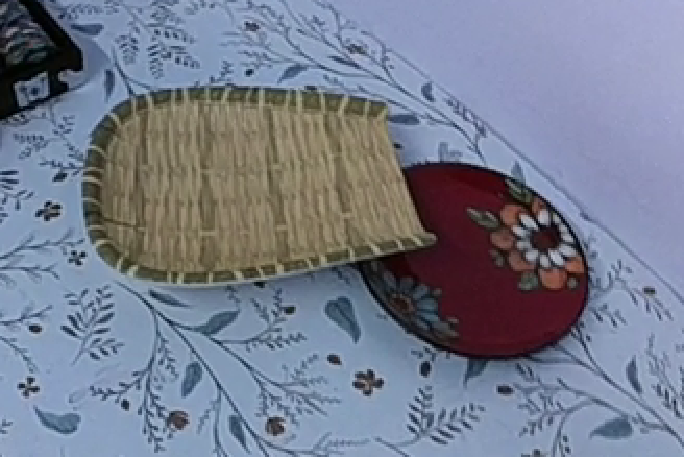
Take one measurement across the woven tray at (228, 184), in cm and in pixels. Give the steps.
Actual size: about 20.5 cm
Edge pixels: (84, 185), (405, 185)
Apparent size = 405 - 84 = 321 px
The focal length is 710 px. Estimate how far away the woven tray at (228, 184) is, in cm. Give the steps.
Depth = focal length * actual size / apparent size = 710 * 20.5 / 321 = 45.3 cm
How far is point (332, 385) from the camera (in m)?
0.400
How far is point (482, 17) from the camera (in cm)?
50.8
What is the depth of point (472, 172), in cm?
49.6
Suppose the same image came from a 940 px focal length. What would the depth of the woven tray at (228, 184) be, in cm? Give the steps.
Depth = focal length * actual size / apparent size = 940 * 20.5 / 321 = 60.0 cm
